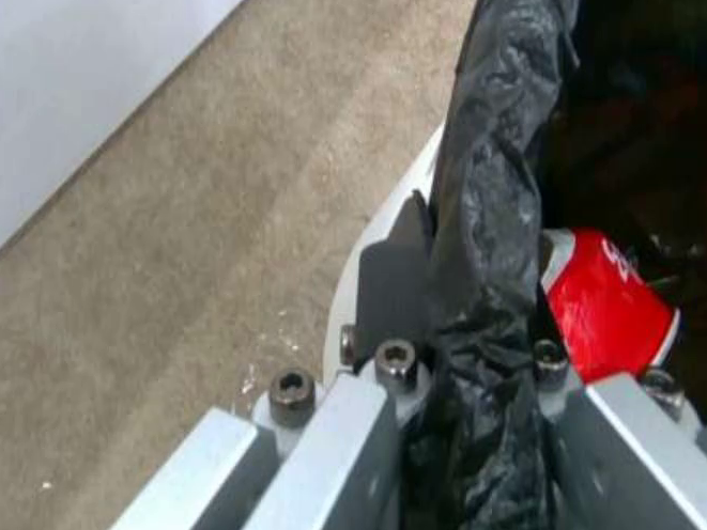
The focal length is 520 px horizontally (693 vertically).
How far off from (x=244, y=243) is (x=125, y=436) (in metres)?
0.148

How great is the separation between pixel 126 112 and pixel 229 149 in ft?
0.295

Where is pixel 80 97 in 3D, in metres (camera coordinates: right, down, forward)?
(-0.204, -0.095, 0.405)

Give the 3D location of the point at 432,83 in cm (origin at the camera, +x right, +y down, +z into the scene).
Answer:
(9.2, -15.7, 59.4)

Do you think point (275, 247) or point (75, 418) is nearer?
point (75, 418)

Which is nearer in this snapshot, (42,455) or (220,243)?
(42,455)

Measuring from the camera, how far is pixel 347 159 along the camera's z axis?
0.529 m

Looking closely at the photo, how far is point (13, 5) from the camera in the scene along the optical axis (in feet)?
1.008

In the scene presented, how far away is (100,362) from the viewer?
41.6 cm

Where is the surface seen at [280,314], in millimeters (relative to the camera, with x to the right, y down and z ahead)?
(-61, 31, 458)

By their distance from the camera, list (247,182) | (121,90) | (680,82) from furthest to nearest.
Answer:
1. (247,182)
2. (121,90)
3. (680,82)

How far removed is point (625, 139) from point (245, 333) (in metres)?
0.317

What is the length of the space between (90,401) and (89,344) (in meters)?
0.034

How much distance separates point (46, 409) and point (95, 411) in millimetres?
32

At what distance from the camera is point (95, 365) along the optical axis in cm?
41.4

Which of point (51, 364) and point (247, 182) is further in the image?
point (247, 182)

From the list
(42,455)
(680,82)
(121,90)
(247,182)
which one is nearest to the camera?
(680,82)

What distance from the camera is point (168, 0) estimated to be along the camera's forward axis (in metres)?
0.430

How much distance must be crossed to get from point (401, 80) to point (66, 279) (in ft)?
1.178

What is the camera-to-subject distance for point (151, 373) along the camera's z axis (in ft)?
1.381

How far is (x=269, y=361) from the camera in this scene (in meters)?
0.443

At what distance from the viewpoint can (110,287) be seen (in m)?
0.436

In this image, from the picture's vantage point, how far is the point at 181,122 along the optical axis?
19.66 inches
